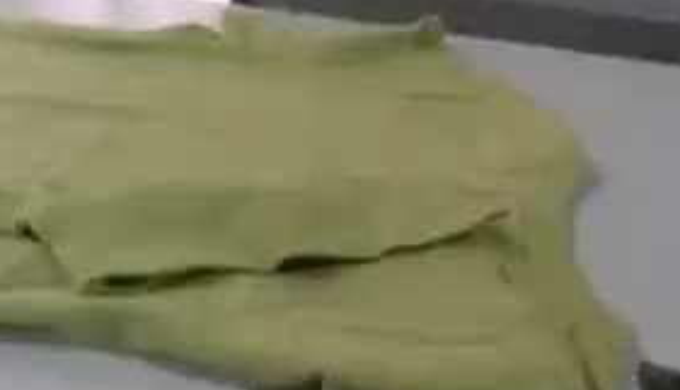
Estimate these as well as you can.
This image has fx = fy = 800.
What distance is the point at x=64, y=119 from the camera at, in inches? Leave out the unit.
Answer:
16.4
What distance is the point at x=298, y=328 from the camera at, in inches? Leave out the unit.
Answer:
10.6
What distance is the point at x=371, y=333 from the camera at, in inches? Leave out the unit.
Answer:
10.5
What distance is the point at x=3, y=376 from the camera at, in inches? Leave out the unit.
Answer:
9.8
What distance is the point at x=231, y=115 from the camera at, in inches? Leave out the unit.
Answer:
16.9
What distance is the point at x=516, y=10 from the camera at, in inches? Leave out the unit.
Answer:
55.0
